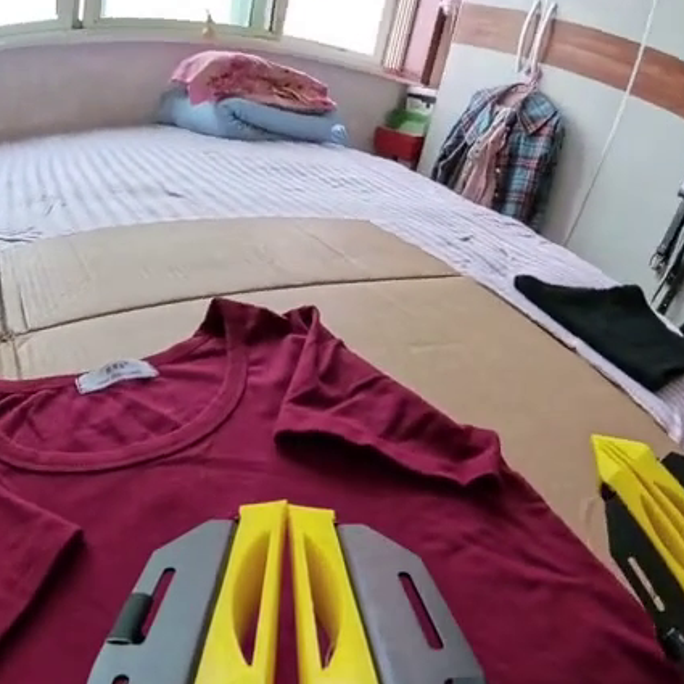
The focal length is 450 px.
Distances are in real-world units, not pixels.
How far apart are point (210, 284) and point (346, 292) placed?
0.859 feet

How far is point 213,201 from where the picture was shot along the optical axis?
4.680 ft

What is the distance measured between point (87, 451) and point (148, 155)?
193.9 cm

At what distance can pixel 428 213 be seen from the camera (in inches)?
74.67

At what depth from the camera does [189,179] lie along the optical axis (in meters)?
1.652

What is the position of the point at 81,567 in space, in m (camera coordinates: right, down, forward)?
(-0.222, 0.177, 0.307)

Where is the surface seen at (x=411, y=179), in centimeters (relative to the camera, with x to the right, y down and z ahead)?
(37.8, -89.1, 248.7)

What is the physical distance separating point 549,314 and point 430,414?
0.843m

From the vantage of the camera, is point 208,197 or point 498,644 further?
point 208,197

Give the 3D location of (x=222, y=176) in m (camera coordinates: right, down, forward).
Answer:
(-0.436, -0.673, 1.763)

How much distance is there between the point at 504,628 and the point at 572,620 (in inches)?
3.65

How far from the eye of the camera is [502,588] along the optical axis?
0.395 meters

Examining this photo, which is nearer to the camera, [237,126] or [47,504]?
[47,504]

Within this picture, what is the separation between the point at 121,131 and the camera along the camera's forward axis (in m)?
2.595

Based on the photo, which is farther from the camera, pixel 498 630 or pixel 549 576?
pixel 549 576

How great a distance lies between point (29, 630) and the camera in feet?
0.806

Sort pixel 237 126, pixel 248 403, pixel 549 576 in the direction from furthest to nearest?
pixel 237 126, pixel 248 403, pixel 549 576

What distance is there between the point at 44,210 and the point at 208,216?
0.514 m

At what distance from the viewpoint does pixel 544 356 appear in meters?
0.920

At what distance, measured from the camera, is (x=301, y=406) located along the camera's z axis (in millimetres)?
546

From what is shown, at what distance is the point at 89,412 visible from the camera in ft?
1.545

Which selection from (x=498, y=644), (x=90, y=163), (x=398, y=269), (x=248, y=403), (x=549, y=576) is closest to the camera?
(x=498, y=644)

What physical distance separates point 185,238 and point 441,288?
581 millimetres
